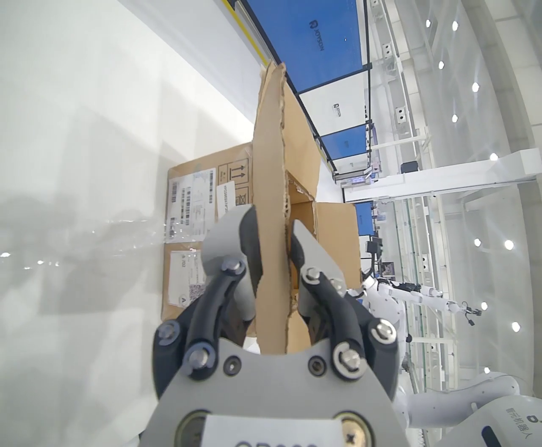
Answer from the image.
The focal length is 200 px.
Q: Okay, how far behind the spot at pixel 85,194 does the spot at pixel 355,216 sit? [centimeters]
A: 30.2 cm, approximately.
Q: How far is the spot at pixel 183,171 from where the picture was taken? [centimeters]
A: 29.5 cm or so.
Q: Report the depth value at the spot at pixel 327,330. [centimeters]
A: Its depth is about 7.3 cm.
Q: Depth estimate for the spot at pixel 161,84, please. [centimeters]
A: 31.9 cm.
